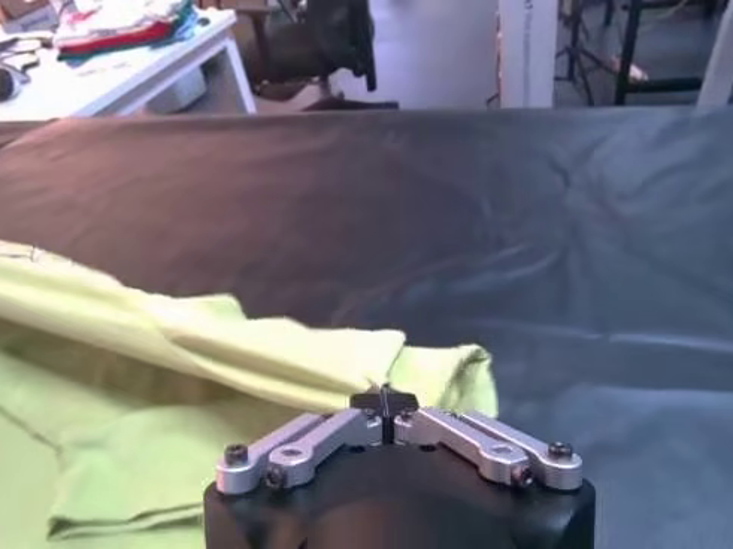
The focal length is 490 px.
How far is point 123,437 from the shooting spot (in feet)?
0.964

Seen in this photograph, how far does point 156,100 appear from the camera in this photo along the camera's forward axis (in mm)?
2728

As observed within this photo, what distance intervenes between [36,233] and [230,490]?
1.670ft

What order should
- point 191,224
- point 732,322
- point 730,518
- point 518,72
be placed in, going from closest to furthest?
point 730,518 → point 732,322 → point 191,224 → point 518,72

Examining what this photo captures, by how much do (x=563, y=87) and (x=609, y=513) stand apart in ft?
7.471

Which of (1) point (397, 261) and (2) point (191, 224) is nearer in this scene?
(1) point (397, 261)

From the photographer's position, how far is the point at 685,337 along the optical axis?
0.977 feet

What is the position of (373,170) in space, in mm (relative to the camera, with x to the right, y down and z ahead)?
(7, -105, 503)

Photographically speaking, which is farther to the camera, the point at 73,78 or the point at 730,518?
the point at 73,78

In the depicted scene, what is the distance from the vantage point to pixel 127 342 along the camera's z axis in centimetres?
31.3

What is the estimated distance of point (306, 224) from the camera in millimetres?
454

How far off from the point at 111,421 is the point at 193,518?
0.315ft

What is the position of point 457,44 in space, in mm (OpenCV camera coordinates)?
(553, -1404, 3019)

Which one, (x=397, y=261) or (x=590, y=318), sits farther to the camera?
(x=397, y=261)

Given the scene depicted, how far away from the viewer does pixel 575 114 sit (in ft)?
1.689

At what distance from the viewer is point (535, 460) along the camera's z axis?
15.6cm

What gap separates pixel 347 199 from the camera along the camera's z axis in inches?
18.67

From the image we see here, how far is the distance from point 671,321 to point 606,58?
248.4 cm

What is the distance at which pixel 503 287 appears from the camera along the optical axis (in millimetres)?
355

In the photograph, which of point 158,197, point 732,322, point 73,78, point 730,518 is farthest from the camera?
point 73,78

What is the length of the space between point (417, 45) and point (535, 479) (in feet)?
10.961

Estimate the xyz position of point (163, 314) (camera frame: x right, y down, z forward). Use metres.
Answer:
(-0.132, 0.026, 0.315)
